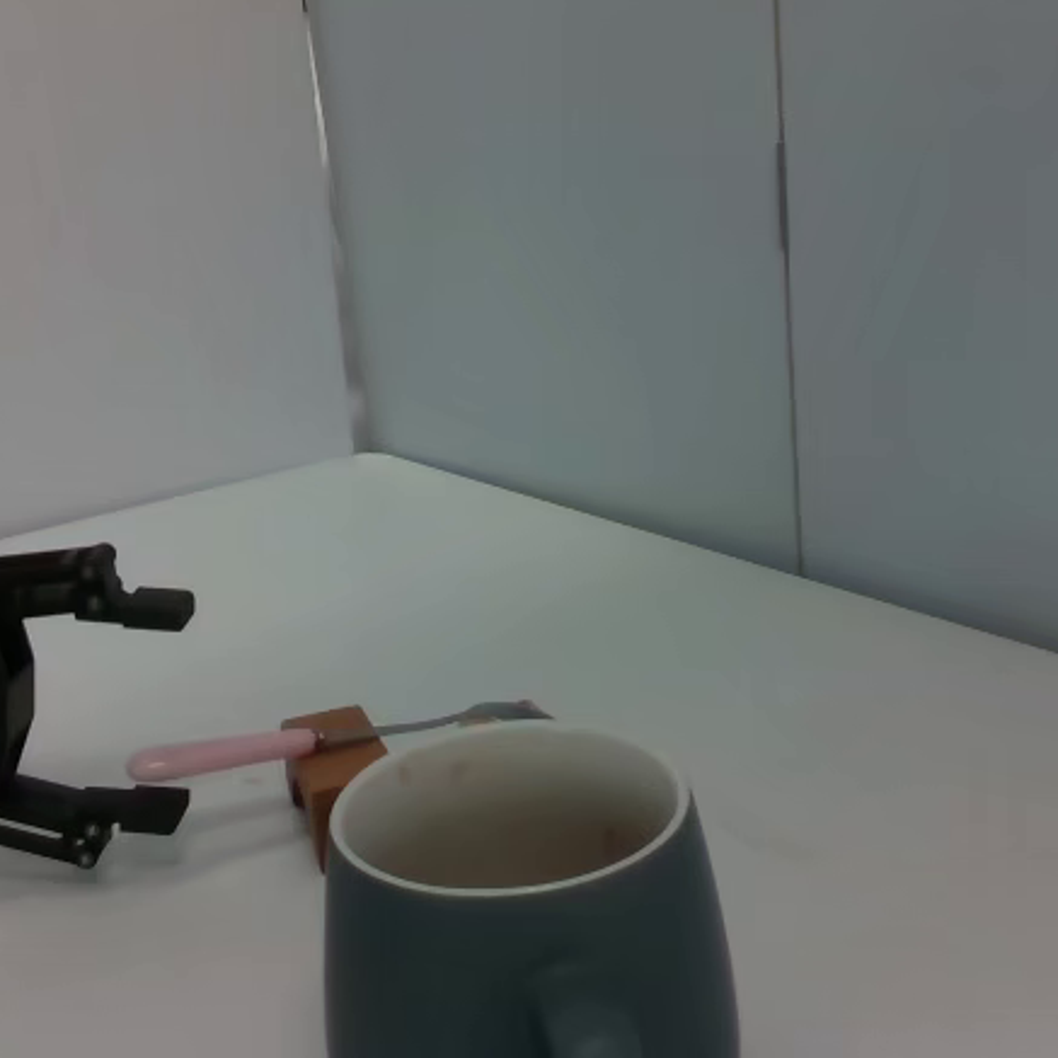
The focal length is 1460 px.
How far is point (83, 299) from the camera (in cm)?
90.2
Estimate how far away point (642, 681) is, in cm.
59.9
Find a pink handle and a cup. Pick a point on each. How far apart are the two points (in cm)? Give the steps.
Pink handle: at (180, 761), depth ≈ 47.7 cm
Cup: at (524, 911), depth ≈ 27.2 cm
Offset in the image plane ≈ 10.9 cm
Depth offset = 47.7 − 27.2 = 20.5 cm
Straight-line distance = √(offset in the image plane² + depth offset²) = √(10.9² + 20.5²) = 23.2 cm
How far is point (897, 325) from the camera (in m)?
0.625
